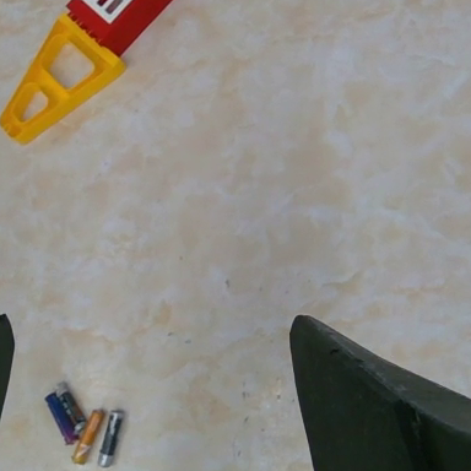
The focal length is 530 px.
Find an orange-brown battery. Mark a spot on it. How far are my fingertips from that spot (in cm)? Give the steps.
Where the fingertips would meet: at (146, 325), depth: about 14.9 cm
Orange-brown battery: at (82, 448), depth: about 41.5 cm
Ahead = object depth - fingertip depth = 41.5 - 14.9 = 26.6 cm
Right of the fingertips: about -5.7 cm
Down from the fingertips: about 13.3 cm
Total distance = sqrt(ahead^2 + right^2 + down^2) = sqrt(26.6^2 + (-5.7)^2 + 13.3^2) = 30.3 cm
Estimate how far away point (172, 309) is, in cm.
42.1
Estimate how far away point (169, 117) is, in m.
0.462
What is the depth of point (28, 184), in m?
0.506
